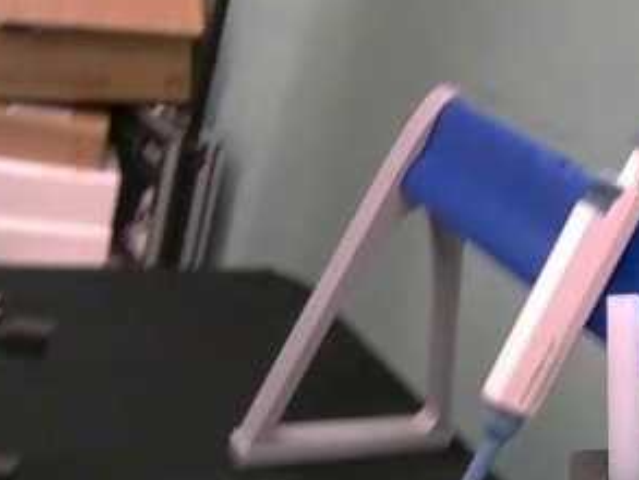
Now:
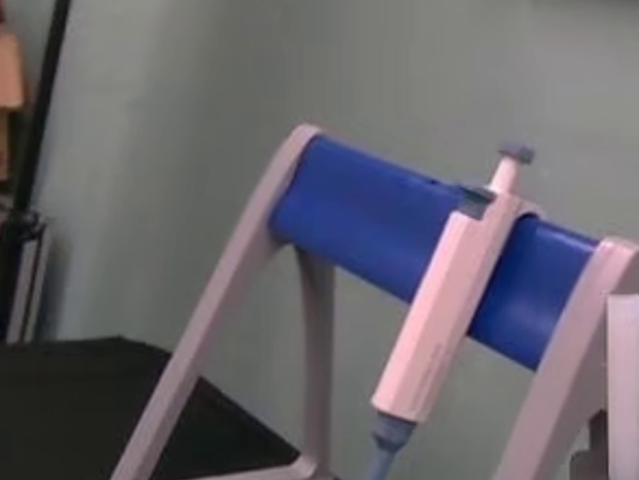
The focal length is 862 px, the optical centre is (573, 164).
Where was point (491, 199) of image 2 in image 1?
[619, 193]
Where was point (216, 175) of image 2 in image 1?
[370, 113]
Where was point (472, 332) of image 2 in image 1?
[589, 329]
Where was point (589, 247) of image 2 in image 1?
out of view
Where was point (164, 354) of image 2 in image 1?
[305, 295]
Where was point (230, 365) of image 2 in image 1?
[367, 304]
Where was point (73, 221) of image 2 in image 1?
[243, 143]
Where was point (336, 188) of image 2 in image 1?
[468, 157]
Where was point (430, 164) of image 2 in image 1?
[573, 120]
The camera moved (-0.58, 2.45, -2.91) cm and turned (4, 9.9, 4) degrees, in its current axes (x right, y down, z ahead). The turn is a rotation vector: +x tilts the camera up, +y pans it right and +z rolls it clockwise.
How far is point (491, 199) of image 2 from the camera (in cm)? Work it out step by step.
In image 1: (619, 193)
Lens distortion: small
Without the rotation = (619, 193) rotated by (-4, -9.9, -4) degrees = (474, 256)
Parallax in y = 256 − 199 = 57 px
Pixels from centre = 256 − 164 = 92 px
Depth = (focal length × move down − pixels from centre × move ahead) ÷ parallax = (862 × 2.45 − 92 × (-2.91)) ÷ 57 = (2111.9 − (-267.72)) ÷ 57 = 2379.62 ÷ 57 = 41.7 cm
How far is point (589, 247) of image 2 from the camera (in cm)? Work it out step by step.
In image 1: out of view, so can't triangulate
Depth ≈ 41.5 cm
